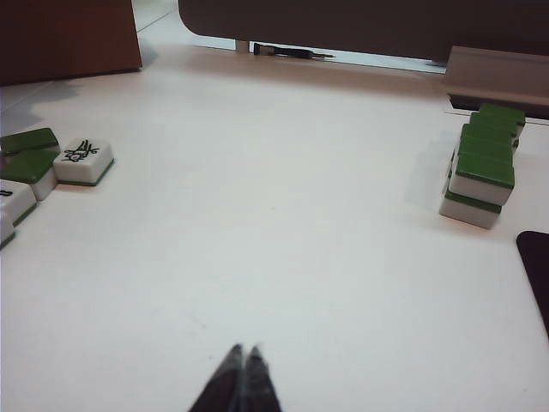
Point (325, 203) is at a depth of 13.5 inches.
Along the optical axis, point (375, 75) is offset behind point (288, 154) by 7.9 inches.
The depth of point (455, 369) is 8.8 inches.
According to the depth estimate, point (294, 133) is 17.4 inches from the camera.
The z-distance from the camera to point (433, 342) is 9.4 inches.
